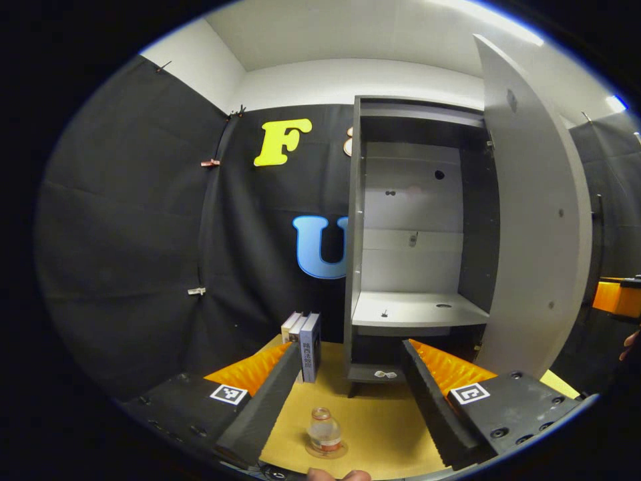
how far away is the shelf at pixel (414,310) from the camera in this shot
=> 49 cm
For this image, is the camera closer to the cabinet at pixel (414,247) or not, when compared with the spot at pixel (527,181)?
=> No
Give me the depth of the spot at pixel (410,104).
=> 42 cm
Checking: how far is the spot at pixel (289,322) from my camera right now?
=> 63 cm
